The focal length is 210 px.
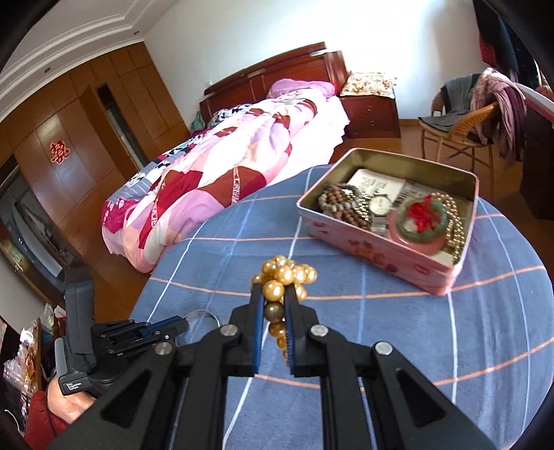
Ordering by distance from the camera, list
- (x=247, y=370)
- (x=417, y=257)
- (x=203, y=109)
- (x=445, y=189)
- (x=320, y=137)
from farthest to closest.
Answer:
(x=203, y=109) > (x=320, y=137) > (x=445, y=189) > (x=417, y=257) > (x=247, y=370)

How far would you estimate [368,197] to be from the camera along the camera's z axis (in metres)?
0.256

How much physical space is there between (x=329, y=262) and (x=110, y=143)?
10.157 ft

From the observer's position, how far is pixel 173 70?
7.657 ft

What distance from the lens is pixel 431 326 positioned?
13.4 cm

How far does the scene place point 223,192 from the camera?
64.3 cm

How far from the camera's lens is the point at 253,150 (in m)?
0.784

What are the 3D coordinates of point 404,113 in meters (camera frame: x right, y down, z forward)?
(1.438, -1.320, 1.660)

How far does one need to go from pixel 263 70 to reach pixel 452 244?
2558 millimetres

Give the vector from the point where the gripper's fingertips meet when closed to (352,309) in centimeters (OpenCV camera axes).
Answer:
(7.7, 3.3, 5.3)

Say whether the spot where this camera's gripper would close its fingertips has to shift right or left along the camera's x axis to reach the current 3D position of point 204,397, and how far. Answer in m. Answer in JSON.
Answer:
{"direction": "left", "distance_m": 0.019}

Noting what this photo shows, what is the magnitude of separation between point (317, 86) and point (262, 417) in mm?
2049

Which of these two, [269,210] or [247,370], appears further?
[269,210]

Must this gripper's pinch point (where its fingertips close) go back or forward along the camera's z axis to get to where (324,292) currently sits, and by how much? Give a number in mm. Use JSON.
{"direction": "forward", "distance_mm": 80}

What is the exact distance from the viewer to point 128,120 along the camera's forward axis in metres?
2.246

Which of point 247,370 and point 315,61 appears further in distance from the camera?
point 315,61

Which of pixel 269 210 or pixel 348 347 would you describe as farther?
pixel 269 210

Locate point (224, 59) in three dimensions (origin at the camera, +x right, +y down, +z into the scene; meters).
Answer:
(-0.591, -2.303, 1.996)

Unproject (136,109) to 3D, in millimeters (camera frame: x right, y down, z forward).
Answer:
(-2021, -1919, 2315)

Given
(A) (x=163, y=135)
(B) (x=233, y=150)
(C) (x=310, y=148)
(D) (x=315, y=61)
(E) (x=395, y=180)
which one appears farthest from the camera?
(A) (x=163, y=135)

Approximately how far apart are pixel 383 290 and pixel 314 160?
1097 mm

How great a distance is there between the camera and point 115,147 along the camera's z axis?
6.805 feet

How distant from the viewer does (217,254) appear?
0.313 meters

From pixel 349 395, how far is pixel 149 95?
12.609 ft

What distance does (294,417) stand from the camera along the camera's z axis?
4.98 inches

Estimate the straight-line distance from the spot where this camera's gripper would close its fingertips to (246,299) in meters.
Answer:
0.120

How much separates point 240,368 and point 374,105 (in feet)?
6.895
